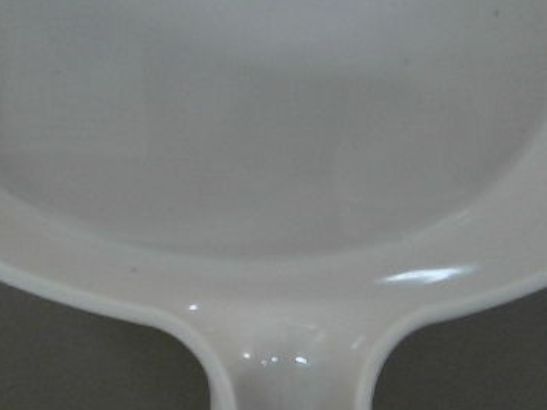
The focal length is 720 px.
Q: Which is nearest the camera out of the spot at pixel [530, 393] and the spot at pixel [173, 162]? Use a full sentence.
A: Of the spot at pixel [173, 162] and the spot at pixel [530, 393], the one nearer the lens is the spot at pixel [173, 162].
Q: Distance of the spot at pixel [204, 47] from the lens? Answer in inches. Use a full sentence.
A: From where the picture was taken, the spot at pixel [204, 47] is about 8.0 in away.
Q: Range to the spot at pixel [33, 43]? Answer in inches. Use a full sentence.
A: The spot at pixel [33, 43] is at a depth of 7.7 in.
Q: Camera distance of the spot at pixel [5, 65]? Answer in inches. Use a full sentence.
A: In camera coordinates, the spot at pixel [5, 65] has a depth of 7.6 in.
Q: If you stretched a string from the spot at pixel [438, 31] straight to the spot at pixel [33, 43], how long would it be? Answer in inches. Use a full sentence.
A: The Euclidean distance from the spot at pixel [438, 31] to the spot at pixel [33, 43] measures 4.5 in.
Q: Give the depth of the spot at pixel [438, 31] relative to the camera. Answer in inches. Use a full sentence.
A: The spot at pixel [438, 31] appears at a camera distance of 8.3 in.
